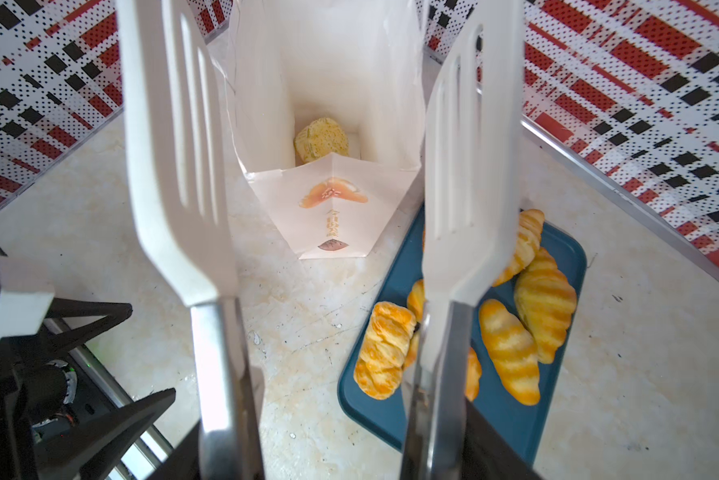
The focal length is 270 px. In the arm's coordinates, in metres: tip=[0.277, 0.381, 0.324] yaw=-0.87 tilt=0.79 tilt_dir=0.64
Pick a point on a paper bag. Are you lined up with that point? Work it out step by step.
Paper bag: pixel (334, 213)
Where the gripper would land if lowered vertically: (321, 341)
Offset right in the image ≈ 0.008 m
Offset up in the image ≈ 0.111 m
Image right, in the arm's axes = (cos(yaw), sin(yaw)) = (cos(-0.87), sin(-0.87)) = (0.645, -0.764)
Image up, in the arm's axes = (-sin(yaw), cos(yaw)) = (0.764, 0.645)
Move = offset right * image right + offset up * image up = 0.008 * (0.645, -0.764) + 0.111 * (0.764, 0.645) = (0.090, 0.065) m
Goal = tip + move = (0.277, 0.381) + (0.090, 0.065) = (0.367, 0.446) m
Length of the move = sqrt(0.090^2 + 0.065^2) = 0.111 m
Lined up (within 0.02 m)? 0.111 >= 0.02, so no
